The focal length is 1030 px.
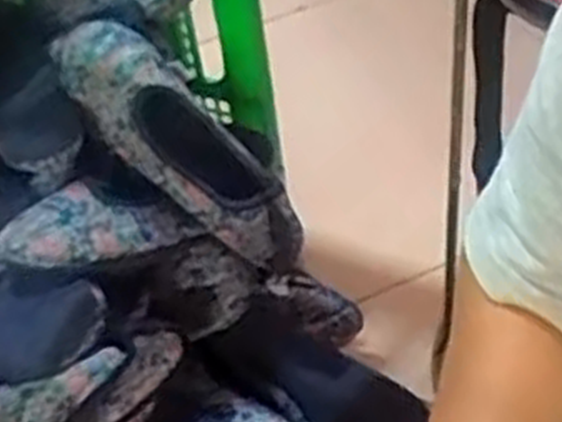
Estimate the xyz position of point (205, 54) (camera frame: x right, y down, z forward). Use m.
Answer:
(-0.071, -0.149, 0.975)

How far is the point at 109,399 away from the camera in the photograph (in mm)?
798

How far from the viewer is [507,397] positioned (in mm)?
408

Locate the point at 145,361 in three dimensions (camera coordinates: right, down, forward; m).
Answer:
(-0.106, 0.118, 0.815)

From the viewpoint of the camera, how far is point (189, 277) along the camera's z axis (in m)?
0.90

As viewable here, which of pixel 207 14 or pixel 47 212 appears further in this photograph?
pixel 207 14

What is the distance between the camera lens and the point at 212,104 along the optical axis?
1019 millimetres

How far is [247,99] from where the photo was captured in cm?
98.8

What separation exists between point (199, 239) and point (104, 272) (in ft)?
0.31

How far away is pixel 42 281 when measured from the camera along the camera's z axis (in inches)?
31.98

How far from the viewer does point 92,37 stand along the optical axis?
875 millimetres

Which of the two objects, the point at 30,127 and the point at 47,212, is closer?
the point at 47,212

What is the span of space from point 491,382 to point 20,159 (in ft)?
1.70

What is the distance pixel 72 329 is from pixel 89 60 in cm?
23.3

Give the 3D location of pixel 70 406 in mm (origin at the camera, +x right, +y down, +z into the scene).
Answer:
(-147, 137, 729)

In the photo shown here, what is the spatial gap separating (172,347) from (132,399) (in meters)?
0.05

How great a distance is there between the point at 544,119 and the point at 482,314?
0.10m

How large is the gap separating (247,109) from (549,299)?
0.62 meters

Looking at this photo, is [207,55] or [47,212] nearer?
[47,212]

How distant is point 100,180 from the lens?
89.3cm

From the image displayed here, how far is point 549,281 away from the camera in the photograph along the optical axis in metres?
0.41
